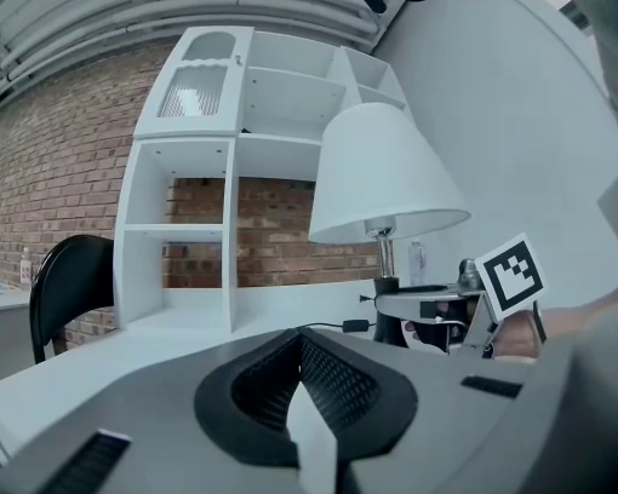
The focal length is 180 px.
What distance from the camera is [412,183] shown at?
6.19 inches

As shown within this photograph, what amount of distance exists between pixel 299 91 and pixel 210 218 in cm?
62.0

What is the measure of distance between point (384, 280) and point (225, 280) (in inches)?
12.83

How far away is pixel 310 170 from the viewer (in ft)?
2.119

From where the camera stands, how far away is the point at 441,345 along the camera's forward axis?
20.7 centimetres

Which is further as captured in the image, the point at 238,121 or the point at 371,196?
the point at 238,121

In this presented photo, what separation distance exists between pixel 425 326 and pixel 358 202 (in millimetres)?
202

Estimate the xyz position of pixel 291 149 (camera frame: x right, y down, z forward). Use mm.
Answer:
(-50, -294, 504)

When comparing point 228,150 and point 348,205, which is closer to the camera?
point 348,205

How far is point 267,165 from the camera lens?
0.582 metres

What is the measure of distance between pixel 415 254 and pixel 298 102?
0.755 metres

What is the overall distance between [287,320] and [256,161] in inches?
20.78

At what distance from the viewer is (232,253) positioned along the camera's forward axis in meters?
0.462

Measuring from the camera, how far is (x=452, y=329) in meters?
0.198

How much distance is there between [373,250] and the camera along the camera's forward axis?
2.880 feet

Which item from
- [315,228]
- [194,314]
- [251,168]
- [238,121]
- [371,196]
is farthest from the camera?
[251,168]

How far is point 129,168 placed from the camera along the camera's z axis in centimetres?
31.9

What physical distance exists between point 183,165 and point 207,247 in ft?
1.036

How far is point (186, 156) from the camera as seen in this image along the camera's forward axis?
1.433 feet

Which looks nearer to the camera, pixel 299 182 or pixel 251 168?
pixel 251 168

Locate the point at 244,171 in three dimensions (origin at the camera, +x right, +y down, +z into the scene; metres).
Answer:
(-0.235, -0.277, 0.609)

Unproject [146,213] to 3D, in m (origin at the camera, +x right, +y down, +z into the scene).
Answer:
(-0.465, -0.090, 0.404)

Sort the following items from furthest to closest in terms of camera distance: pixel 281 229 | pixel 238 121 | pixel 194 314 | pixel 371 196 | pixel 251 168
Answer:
pixel 281 229, pixel 251 168, pixel 194 314, pixel 238 121, pixel 371 196
